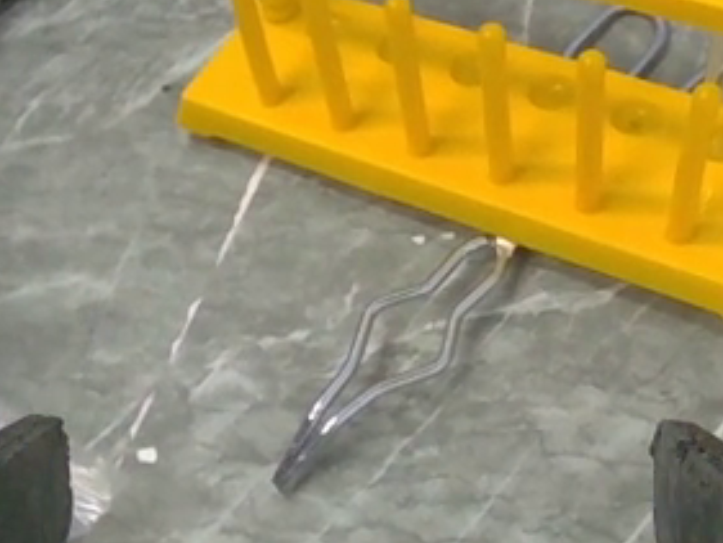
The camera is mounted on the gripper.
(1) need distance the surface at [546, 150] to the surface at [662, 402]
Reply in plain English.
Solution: In the real scene, the surface at [546, 150] and the surface at [662, 402] are separated by 9.5 cm, point to point.
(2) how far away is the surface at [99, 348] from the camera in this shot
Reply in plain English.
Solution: The camera is separated from the surface at [99, 348] by 40.4 cm.
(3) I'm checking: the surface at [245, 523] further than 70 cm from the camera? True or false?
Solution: False.
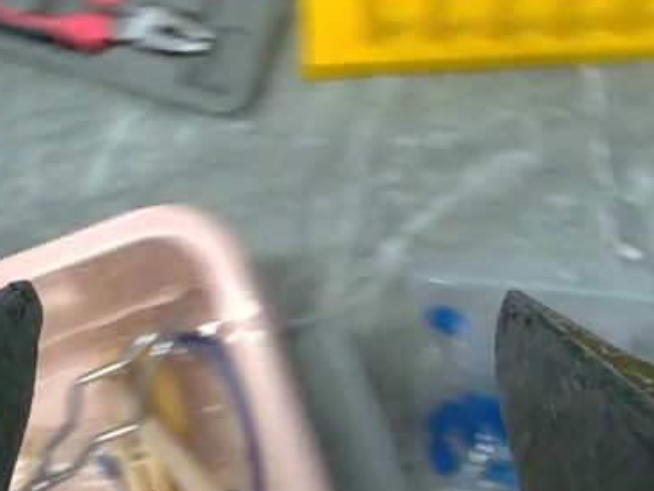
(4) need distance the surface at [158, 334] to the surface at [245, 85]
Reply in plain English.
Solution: In the real scene, the surface at [158, 334] and the surface at [245, 85] are separated by 13.8 cm, point to point.
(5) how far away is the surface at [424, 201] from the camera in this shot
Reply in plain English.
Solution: The camera is separated from the surface at [424, 201] by 40.8 cm.
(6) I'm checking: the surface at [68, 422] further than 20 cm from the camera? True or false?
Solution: True.
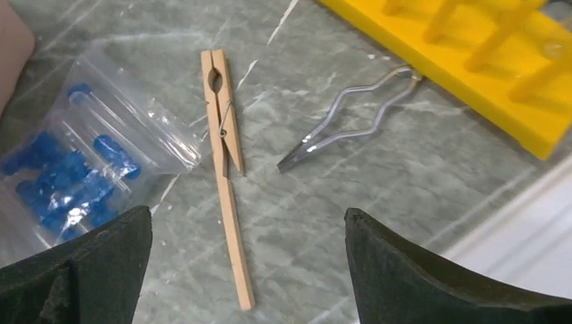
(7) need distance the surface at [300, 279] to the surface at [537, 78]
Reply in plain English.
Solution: In the real scene, the surface at [300, 279] and the surface at [537, 78] are separated by 18.3 cm, point to point.
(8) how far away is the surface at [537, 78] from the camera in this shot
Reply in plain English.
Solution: The camera is separated from the surface at [537, 78] by 22.8 cm.
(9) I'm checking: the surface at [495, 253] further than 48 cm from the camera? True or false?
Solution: False.
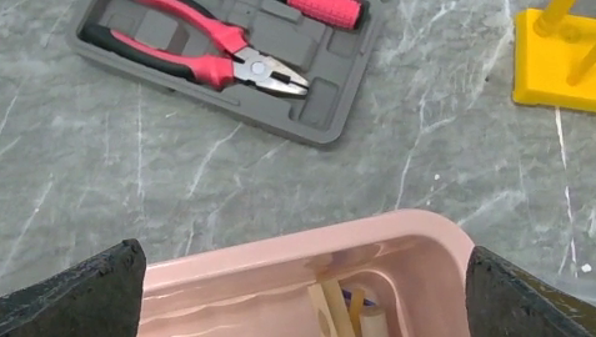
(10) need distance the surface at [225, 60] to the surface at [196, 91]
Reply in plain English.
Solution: In the real scene, the surface at [225, 60] and the surface at [196, 91] are separated by 3.0 cm, point to point.
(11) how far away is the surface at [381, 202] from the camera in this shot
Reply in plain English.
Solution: The camera is separated from the surface at [381, 202] by 38.4 cm.
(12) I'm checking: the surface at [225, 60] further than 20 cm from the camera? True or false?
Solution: True.
